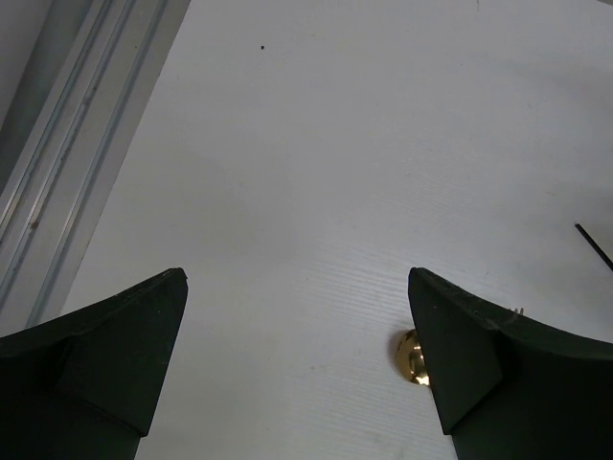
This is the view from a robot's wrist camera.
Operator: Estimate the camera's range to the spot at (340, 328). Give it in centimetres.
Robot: Maybe 31.0 centimetres.
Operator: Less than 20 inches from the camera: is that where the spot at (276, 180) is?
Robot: Yes.
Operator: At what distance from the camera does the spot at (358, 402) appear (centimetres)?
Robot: 29.8 centimetres.
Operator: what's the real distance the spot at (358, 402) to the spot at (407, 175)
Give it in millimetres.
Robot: It comes to 205 millimetres.
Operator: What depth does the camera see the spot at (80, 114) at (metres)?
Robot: Its depth is about 0.343 metres.
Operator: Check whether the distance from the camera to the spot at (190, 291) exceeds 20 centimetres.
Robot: Yes.
